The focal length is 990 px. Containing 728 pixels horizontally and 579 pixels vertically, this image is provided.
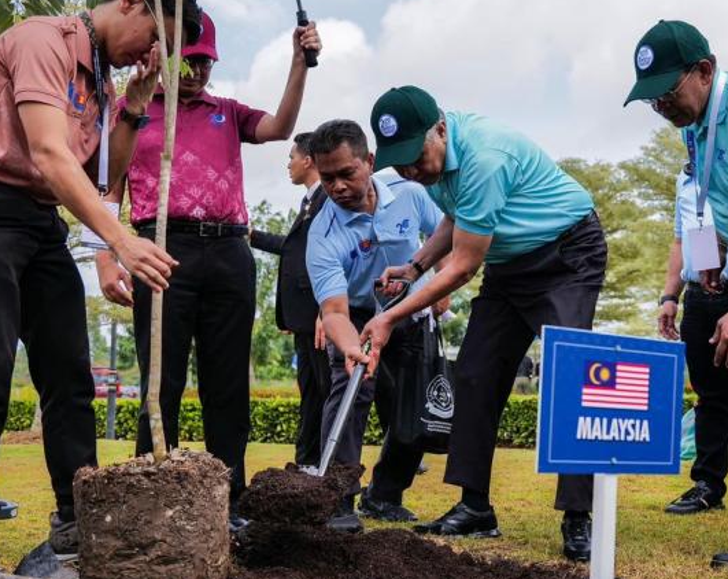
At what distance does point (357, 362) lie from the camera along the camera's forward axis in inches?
166

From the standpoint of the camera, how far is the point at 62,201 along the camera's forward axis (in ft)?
9.96

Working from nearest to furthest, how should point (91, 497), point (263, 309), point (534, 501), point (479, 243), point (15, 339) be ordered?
point (91, 497) → point (15, 339) → point (479, 243) → point (534, 501) → point (263, 309)

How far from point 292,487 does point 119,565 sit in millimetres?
835

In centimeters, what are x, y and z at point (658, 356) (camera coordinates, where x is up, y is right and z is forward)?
(-16, 71, 238)

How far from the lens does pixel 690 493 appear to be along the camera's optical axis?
17.6 feet

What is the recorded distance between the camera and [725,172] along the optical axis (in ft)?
12.4

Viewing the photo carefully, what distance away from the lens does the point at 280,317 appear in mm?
5536

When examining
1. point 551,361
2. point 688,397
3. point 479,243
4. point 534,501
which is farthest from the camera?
point 688,397

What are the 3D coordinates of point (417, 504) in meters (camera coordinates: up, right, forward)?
(-1.25, 0.31, 5.74)

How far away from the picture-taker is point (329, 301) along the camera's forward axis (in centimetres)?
457

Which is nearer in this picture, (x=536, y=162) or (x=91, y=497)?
(x=91, y=497)

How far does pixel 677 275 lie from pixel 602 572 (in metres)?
4.12

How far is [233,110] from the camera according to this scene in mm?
4508

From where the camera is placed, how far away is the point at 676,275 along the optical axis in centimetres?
600

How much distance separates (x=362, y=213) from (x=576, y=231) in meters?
1.07

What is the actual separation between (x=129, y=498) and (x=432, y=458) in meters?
7.32

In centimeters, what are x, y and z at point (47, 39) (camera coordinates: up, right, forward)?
(80, -101, 317)

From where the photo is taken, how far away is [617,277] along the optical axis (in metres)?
31.3

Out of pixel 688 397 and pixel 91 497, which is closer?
pixel 91 497

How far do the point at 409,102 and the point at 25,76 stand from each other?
4.78 ft

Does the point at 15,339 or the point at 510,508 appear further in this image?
the point at 510,508

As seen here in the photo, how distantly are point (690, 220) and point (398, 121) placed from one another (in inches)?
104
